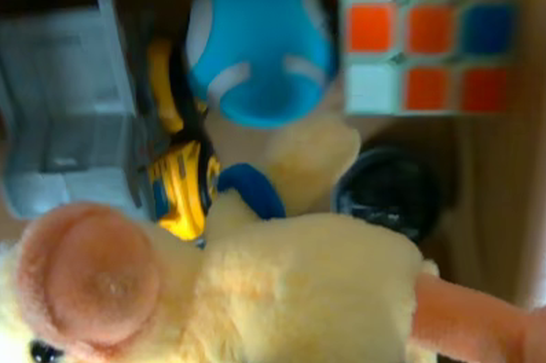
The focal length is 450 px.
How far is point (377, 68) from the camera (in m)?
0.151
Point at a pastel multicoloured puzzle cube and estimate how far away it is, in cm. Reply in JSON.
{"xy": [429, 13], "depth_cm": 14.5}
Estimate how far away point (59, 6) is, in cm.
19.4
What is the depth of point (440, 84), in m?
0.153
